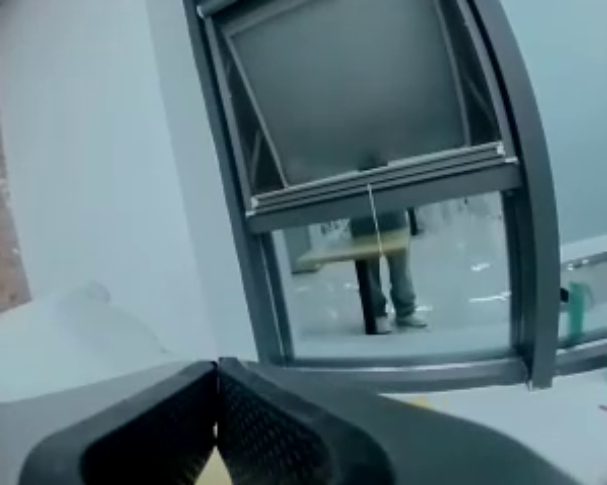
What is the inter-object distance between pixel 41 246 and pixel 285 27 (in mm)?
1414

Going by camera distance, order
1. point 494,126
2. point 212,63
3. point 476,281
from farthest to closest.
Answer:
point 476,281 → point 212,63 → point 494,126

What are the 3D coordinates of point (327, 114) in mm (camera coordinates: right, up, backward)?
(104, 465, -1094)

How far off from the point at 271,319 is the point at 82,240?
30.95 inches

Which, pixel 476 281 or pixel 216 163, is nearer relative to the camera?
pixel 216 163

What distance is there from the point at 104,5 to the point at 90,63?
21.9cm

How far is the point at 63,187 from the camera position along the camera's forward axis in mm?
928

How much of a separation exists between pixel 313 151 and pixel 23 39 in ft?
4.803

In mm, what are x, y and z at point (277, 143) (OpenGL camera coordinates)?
(-93, 387, -1165)

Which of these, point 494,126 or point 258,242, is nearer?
point 494,126

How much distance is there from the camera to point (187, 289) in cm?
84.6

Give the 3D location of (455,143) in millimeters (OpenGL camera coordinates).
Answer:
(532, 323, -1021)

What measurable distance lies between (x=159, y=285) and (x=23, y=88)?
1162 mm

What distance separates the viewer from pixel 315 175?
3.832 feet

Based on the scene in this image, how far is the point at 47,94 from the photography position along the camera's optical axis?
864 mm

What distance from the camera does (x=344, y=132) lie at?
1.098 meters

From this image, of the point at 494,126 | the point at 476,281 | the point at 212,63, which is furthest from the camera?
the point at 476,281

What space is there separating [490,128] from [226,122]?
0.863 metres

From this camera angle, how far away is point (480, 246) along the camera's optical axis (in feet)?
3.588

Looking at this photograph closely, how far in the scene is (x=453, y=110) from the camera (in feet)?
3.257

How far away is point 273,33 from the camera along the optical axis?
1044 mm

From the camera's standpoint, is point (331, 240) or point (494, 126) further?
point (331, 240)

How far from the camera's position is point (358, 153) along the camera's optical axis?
110.7 centimetres
